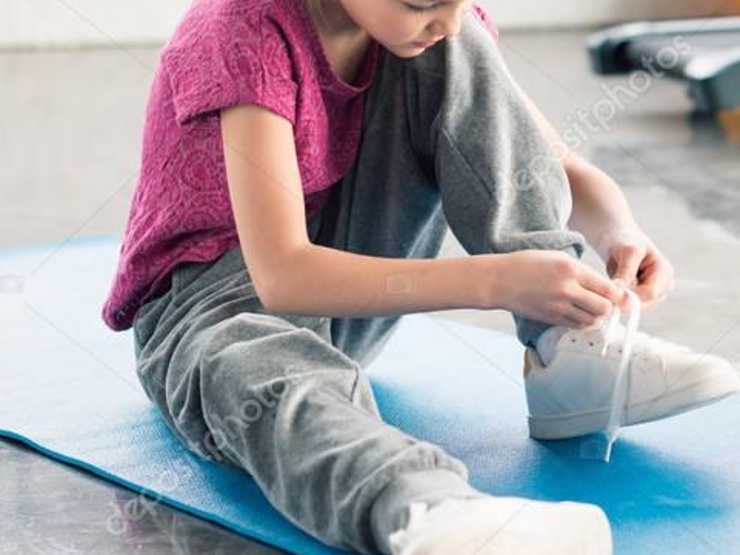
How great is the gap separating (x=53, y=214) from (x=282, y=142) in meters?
1.64

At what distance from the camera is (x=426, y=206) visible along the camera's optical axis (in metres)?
1.69

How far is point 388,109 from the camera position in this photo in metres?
1.65

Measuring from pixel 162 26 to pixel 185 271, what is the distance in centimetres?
445

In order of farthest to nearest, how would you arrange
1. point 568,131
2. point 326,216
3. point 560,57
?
point 560,57 → point 568,131 → point 326,216

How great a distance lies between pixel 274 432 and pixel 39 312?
95 cm

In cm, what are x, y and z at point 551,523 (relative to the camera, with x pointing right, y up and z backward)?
(13, -18, -124)

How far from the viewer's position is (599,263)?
8.64 ft

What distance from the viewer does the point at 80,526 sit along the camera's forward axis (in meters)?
1.54

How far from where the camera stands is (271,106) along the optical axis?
1.52m

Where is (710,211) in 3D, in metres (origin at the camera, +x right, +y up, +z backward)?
(0.60, 0.12, -2.97)

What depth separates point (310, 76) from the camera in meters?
1.58

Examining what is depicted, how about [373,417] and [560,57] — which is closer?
[373,417]

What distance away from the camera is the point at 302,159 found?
5.31 ft

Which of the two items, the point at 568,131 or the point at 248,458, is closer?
the point at 248,458

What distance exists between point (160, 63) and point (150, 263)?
7.8 inches

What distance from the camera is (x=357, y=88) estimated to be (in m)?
1.63

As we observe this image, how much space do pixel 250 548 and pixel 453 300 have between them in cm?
27

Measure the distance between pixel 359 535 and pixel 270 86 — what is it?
1.38ft

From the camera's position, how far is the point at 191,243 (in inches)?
66.1

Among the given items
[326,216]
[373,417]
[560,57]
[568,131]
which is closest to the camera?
[373,417]

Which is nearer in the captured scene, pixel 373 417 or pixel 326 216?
pixel 373 417

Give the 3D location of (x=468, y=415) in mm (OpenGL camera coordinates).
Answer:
(102, -144, -1780)
